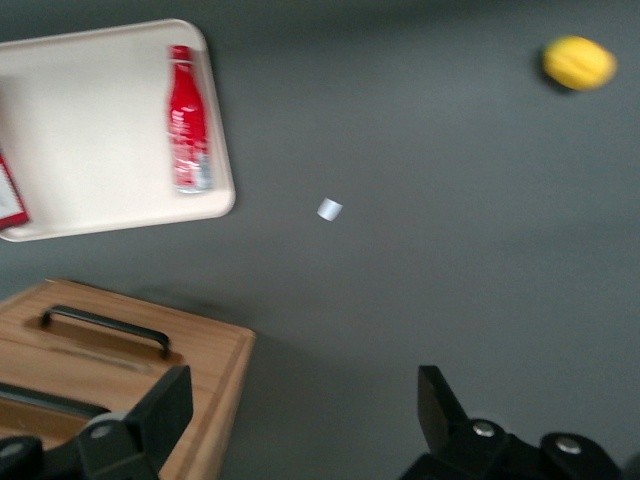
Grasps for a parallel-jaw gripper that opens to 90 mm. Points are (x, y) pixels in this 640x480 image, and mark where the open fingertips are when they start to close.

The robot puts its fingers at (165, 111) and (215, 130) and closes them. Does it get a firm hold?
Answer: Yes

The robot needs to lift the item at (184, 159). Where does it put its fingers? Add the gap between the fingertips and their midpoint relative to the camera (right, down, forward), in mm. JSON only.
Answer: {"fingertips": [[164, 122], [215, 123]], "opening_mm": 73, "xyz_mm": [-192, -167, 546]}

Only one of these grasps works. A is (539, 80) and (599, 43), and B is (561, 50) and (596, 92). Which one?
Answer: A

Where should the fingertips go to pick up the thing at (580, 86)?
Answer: [[555, 92], [587, 37]]

